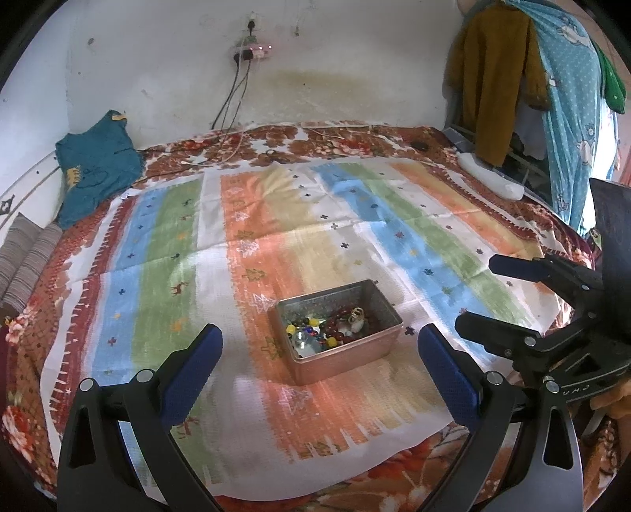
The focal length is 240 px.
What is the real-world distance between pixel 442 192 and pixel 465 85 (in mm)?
795

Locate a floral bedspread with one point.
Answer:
(24,343)

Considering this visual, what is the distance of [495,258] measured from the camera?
7.03 inches

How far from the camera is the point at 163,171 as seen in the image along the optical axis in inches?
28.96

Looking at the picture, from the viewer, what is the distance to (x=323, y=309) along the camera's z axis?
340mm

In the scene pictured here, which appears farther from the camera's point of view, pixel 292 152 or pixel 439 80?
pixel 439 80

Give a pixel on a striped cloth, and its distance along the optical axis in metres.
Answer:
[166, 252], 0.433 metres

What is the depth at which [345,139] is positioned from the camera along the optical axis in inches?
39.74

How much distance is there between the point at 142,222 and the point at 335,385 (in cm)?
59.8

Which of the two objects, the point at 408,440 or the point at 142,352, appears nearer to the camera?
the point at 408,440

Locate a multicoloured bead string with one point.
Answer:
[304,325]

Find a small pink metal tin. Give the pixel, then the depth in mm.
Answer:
(381, 315), 322 mm

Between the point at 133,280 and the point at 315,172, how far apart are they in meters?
0.62

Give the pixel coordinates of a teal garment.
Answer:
[97,166]

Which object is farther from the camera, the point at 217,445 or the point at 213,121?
the point at 213,121

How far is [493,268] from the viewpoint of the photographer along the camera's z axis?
0.18m

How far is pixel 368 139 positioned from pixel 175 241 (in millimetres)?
949

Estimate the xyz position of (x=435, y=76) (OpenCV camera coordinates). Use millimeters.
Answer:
(679, -1079, 1000)

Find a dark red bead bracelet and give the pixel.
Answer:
(335,327)

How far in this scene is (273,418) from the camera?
23.2 centimetres

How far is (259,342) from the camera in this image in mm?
315

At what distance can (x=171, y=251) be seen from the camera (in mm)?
434

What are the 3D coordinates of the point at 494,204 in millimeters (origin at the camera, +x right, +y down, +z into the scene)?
(699, -221, 770)
